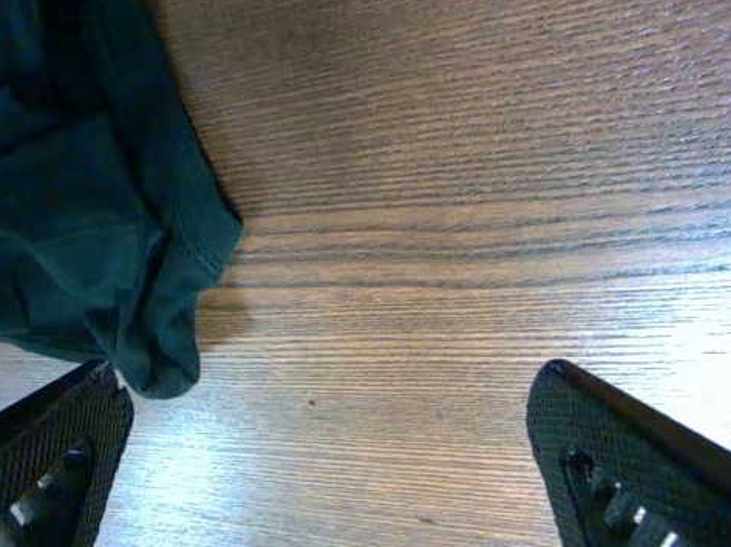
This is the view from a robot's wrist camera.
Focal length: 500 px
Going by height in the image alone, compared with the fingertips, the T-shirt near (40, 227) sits higher.
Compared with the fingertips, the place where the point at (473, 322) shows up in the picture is higher.
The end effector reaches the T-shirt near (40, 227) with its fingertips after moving 0.10 metres left, 0.01 metres up and 0.09 metres forward.
